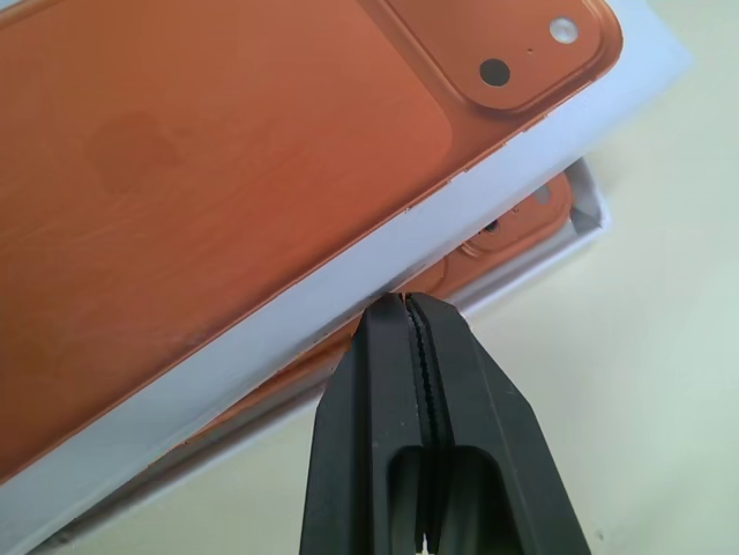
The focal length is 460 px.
Looking at this photo, what's the depth of the surface at (255,364)? Measure in cm. Tell me briefly. Answer: Along the camera's viewing axis, the surface at (255,364) is 8.8 centimeters out.
What's the camera's distance to the surface at (22,393)? Measure in cm. Tell me briefly. Answer: The surface at (22,393) sits 8.5 centimeters from the camera.
What's the depth to the surface at (365,328)? Measure in cm. Tell me briefly. Answer: In this image, the depth of the surface at (365,328) is roughly 7.7 centimeters.
